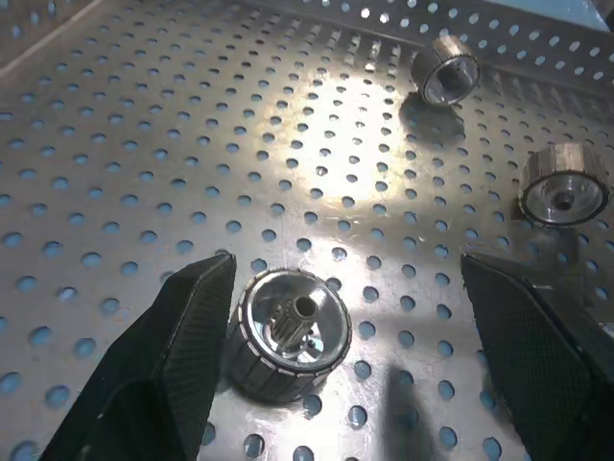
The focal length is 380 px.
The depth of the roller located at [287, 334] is 105 millimeters.
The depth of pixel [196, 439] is 72 millimeters.
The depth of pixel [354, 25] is 275 millimeters.
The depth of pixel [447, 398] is 124 millimeters.
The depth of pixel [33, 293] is 124 millimeters.
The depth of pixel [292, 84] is 220 millimeters.
